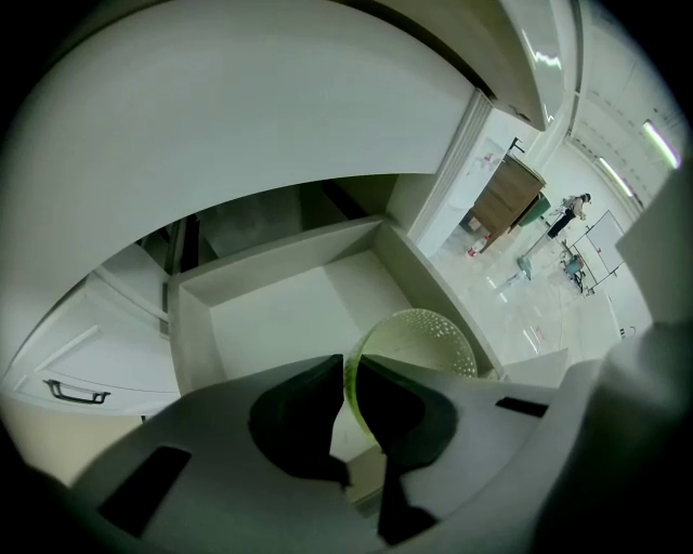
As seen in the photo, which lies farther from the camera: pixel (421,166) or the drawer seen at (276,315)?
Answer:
the drawer seen at (276,315)
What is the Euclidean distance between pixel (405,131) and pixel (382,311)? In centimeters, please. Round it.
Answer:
18cm
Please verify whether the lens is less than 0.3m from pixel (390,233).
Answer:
yes
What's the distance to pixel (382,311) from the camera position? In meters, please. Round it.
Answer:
0.19m
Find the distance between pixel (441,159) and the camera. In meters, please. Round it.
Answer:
0.13m
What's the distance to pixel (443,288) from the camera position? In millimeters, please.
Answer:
162mm
